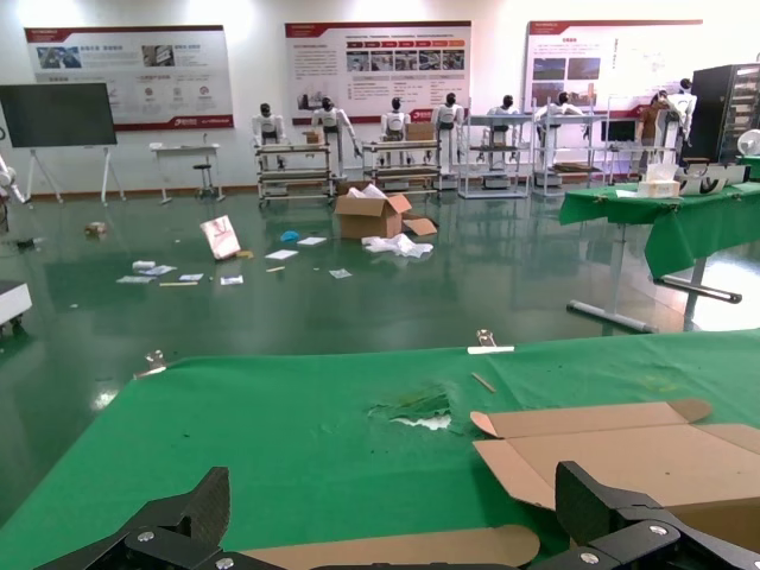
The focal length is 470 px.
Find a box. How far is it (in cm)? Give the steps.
Position in the image: (365, 216)
Opposite edges: (339, 216), (400, 216)
Apparent span = 400 - 339 = 61 px
Physical span ≈ 62.0 cm
Depth = focal length × physical span / apparent span = 470 × 62.0 / 61 = 477.7 cm
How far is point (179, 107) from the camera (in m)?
6.806
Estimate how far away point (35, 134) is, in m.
5.940
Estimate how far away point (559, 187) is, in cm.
742.6
